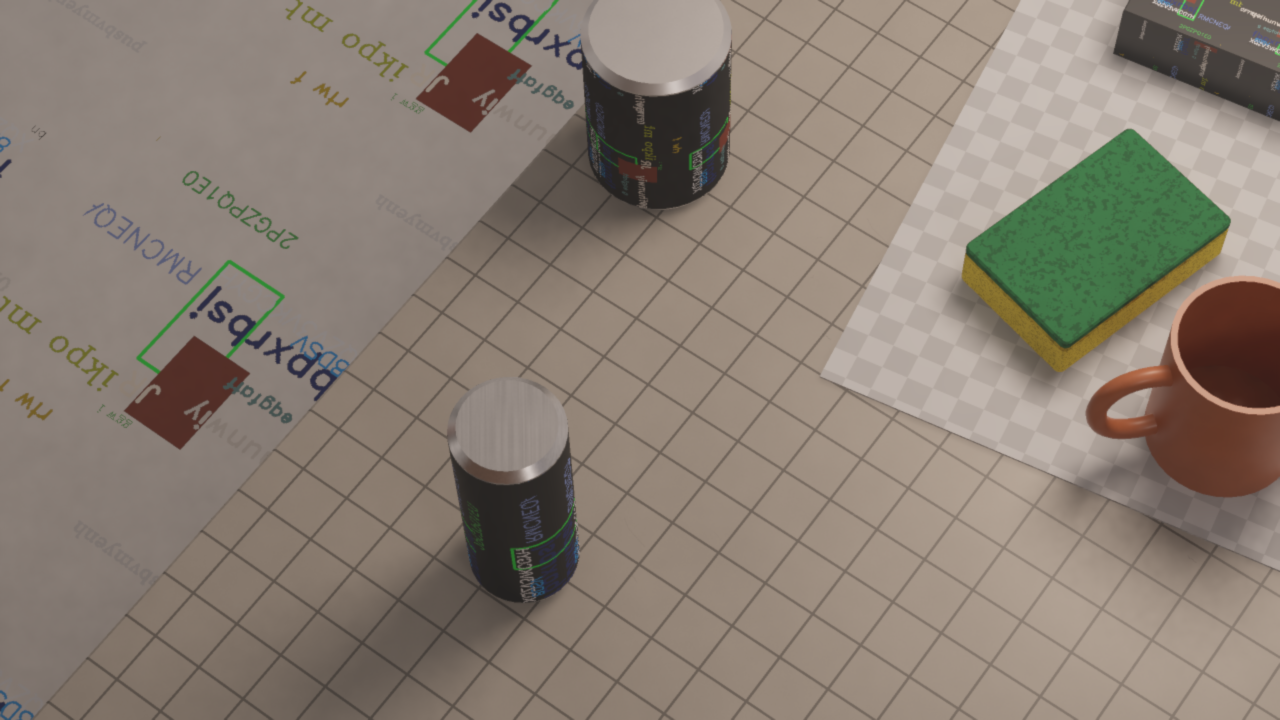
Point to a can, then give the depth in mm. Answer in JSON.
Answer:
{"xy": [515, 488], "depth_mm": 1131}

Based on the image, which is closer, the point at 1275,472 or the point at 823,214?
the point at 1275,472

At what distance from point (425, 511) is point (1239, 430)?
38.8cm

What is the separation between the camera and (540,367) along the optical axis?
1304 millimetres

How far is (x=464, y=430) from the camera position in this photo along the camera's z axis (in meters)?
1.14

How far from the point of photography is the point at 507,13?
7.883ft

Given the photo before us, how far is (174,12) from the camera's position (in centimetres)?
241.1

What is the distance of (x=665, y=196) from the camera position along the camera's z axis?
1.33 m

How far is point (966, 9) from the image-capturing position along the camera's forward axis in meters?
1.41

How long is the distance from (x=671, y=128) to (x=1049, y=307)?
0.20m

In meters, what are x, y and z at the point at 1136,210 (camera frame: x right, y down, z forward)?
(0.248, -0.075, 1.304)

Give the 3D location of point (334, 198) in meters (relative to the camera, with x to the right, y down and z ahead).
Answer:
(-0.270, -0.143, 2.307)

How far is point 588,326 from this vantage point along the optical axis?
1.31 m

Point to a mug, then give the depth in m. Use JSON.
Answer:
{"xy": [1227, 366], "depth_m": 1.290}

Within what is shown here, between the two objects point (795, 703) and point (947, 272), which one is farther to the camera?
point (947, 272)

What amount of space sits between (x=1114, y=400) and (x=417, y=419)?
34.0cm

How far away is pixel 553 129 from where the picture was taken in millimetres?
2338

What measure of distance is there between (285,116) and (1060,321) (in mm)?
1215
